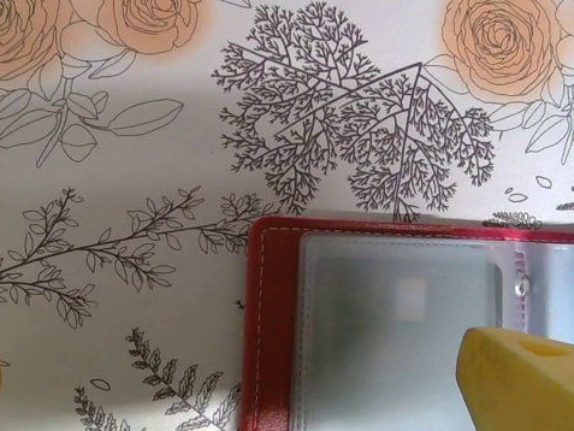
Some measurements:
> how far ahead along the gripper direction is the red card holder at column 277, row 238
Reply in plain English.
That'd be 3.4 centimeters.
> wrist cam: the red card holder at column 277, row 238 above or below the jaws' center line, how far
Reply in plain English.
Offset is 0.5 centimeters up.
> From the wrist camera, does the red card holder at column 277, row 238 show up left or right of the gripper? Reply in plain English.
That's right.
